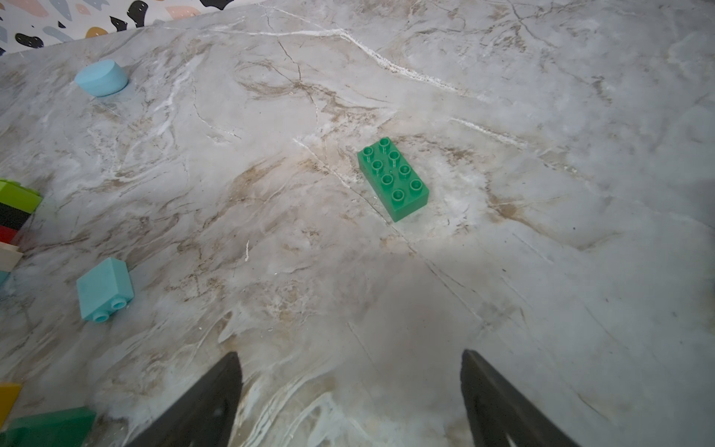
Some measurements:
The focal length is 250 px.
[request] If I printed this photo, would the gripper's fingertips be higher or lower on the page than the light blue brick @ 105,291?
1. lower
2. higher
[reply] 1. lower
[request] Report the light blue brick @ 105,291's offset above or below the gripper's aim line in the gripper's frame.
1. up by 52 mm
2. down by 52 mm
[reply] 2. down by 52 mm
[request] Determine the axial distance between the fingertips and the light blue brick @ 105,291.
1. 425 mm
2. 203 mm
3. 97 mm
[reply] 3. 97 mm
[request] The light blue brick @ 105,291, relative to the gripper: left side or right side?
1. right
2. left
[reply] 2. left
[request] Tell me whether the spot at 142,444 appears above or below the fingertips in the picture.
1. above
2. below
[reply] 2. below
